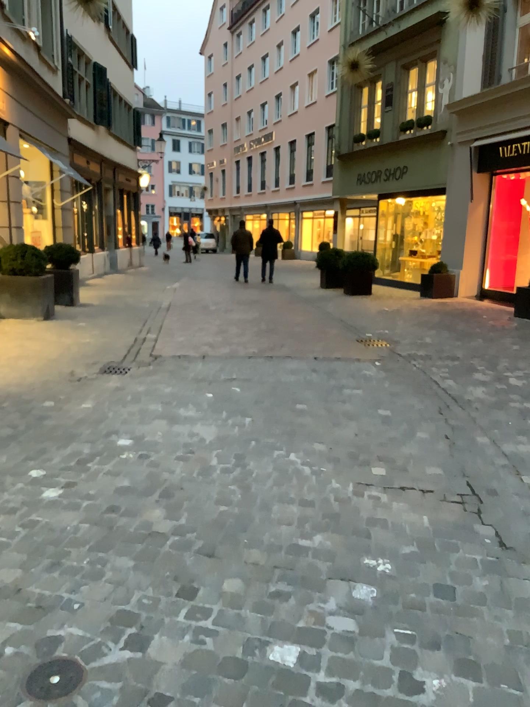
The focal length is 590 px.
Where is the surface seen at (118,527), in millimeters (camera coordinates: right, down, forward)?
(-636, 795, 2582)

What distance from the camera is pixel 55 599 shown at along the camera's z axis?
6.79ft

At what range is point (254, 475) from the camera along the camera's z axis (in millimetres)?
3186

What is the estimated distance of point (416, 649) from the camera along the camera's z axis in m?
1.90

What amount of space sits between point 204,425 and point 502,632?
2.32 meters

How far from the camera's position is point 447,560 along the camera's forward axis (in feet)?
7.95

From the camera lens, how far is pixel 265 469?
326cm

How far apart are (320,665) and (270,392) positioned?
119 inches

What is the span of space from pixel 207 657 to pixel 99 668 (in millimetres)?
320

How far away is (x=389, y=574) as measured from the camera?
2299 millimetres

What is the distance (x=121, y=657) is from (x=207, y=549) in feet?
2.19

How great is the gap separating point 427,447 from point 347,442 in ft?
1.65

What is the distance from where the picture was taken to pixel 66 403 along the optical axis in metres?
4.42

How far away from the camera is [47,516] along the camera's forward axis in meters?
2.70

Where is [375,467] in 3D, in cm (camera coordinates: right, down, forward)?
(64, 69, 338)

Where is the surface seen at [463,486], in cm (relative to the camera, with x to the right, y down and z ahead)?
(107, 75, 317)

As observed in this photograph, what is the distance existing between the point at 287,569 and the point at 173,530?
1.82 ft

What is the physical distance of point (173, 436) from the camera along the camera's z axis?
3.72 metres
